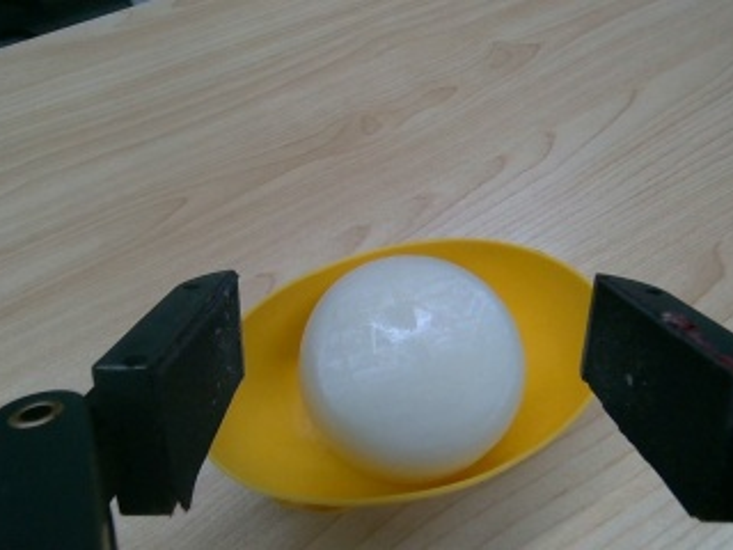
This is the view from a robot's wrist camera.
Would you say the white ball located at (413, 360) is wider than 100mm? No.
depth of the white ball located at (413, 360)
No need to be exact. 135mm.
